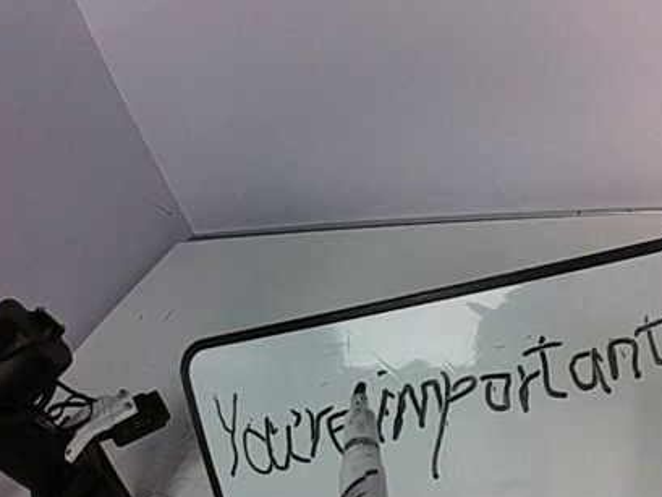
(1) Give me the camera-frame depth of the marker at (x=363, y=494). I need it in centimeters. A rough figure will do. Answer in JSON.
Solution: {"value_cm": 10}
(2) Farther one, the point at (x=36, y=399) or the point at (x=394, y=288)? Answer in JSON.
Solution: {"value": "point at (x=394, y=288)"}
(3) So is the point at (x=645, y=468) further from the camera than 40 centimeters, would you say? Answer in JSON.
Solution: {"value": false}
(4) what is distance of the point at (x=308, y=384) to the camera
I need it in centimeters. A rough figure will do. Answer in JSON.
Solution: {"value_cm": 28}
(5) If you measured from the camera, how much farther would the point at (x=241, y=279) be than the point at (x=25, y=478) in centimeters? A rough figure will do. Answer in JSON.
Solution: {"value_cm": 41}
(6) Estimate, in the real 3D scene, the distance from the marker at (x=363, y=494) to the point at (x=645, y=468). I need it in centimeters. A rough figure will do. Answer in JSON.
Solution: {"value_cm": 20}
